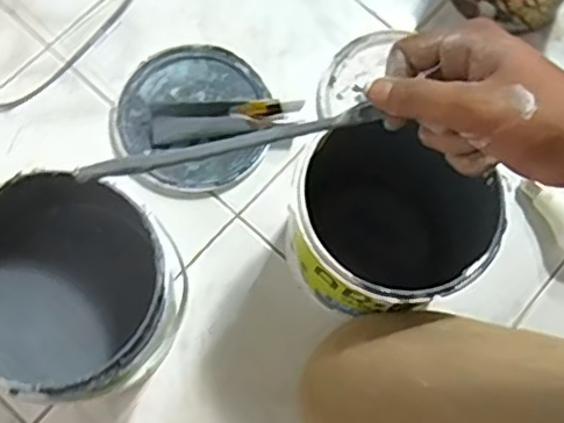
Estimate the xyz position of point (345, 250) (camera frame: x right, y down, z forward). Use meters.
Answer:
(0.072, 0.044, 0.796)

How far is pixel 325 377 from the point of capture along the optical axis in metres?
0.619

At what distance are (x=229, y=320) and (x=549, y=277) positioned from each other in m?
0.359

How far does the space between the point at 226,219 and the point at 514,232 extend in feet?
1.071

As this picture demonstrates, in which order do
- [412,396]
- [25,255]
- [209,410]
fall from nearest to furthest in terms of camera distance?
[412,396], [25,255], [209,410]

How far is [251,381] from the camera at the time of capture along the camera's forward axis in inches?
29.40

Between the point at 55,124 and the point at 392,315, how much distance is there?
1.463 ft

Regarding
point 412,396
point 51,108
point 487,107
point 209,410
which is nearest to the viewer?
point 487,107

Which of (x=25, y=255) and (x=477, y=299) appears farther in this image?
(x=477, y=299)

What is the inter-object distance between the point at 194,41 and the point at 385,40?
0.233 meters

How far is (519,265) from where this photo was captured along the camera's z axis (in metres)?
0.788

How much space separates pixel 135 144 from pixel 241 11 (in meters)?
0.222

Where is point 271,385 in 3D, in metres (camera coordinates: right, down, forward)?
(-0.011, 0.186, 0.753)

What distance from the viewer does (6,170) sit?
789 mm

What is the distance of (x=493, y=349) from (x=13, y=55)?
0.644m

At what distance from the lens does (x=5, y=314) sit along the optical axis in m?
0.648

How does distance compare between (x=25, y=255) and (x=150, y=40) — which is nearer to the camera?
(x=25, y=255)

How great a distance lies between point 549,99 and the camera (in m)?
0.380

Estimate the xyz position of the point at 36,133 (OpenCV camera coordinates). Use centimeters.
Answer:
(-28.3, -9.0, 81.1)

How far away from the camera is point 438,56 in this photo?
0.422 meters

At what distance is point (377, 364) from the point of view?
59.4cm

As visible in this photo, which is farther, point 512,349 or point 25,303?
point 25,303

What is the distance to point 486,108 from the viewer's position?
1.248 ft
